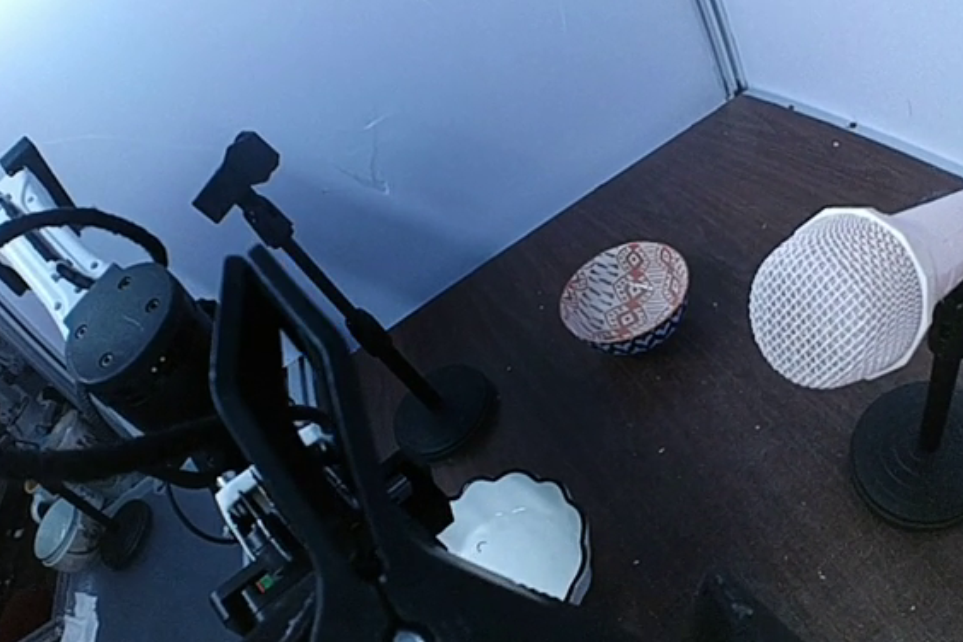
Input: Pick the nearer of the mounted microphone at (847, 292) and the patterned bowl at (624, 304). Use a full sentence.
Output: When the mounted microphone at (847, 292) and the patterned bowl at (624, 304) are compared by distance to the camera, the closer is the mounted microphone.
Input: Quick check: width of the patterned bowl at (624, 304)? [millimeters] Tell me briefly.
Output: For the patterned bowl at (624, 304), the width is 112 mm.
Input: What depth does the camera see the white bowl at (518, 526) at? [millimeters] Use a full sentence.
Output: From where the picture was taken, the white bowl at (518, 526) is about 418 mm away.
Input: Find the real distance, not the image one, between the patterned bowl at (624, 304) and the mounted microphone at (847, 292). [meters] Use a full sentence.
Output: The vector from the patterned bowl at (624, 304) to the mounted microphone at (847, 292) has a length of 0.414 m.
